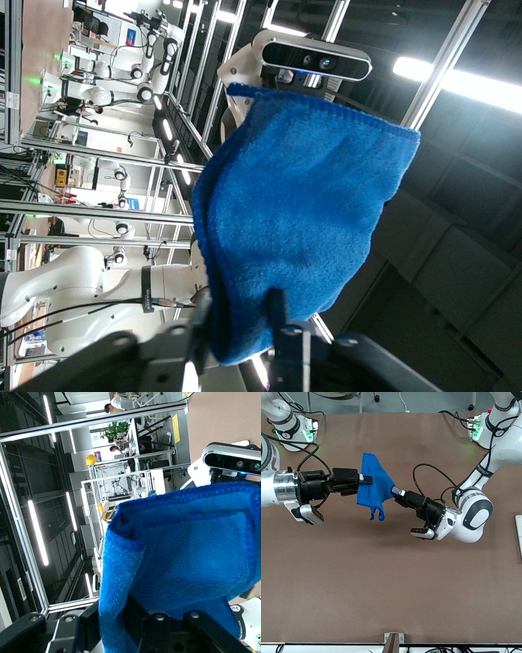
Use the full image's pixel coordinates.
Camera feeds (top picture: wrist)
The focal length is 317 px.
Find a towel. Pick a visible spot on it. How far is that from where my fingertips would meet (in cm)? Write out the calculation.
Where the fingertips would meet: pixel (243, 319), depth ≈ 16.4 cm
Towel: pixel (302, 220), depth ≈ 15.2 cm
Forward = object depth − fingertip depth = 15.2 − 16.4 = -1.2 cm
Right of the fingertips ≈ 2.9 cm
Down from the fingertips ≈ -5.2 cm
Total distance = √(forward² + right² + down²) = √((-1.2)² + 2.9² + (-5.2)²) = 6.1 cm
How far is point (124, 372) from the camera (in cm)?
10.5
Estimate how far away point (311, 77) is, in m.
0.262
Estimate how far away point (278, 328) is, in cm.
12.3
